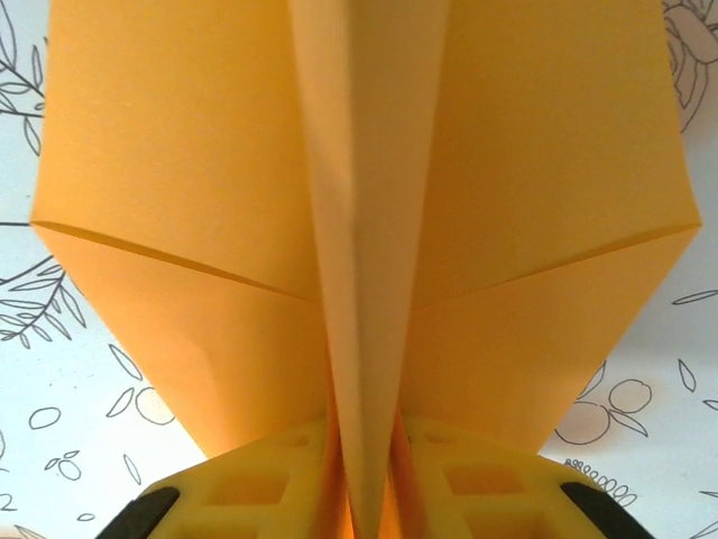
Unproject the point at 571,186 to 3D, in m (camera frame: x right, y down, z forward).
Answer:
(0.035, -0.014, 0.074)

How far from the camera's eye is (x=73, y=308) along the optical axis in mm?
87

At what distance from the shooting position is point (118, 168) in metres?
0.07

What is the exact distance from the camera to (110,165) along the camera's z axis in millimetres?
73

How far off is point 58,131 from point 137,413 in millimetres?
58

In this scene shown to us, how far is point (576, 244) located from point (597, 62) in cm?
2.9

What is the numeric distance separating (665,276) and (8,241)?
124mm

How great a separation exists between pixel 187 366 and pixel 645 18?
0.325ft

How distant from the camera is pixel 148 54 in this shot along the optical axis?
0.07 m

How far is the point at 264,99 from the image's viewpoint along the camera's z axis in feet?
0.24

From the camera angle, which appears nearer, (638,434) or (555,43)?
(555,43)

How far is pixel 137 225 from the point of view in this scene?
0.08 meters

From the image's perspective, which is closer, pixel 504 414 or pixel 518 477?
pixel 518 477

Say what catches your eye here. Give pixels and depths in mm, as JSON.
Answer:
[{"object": "bright orange pointed paper plane", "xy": [202, 168], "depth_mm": 74}]

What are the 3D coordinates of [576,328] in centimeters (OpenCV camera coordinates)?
(4.0, 1.1, 8.1)

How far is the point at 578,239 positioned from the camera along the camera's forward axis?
7.5 cm

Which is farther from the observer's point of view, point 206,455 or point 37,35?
point 206,455

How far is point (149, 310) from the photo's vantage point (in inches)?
3.16
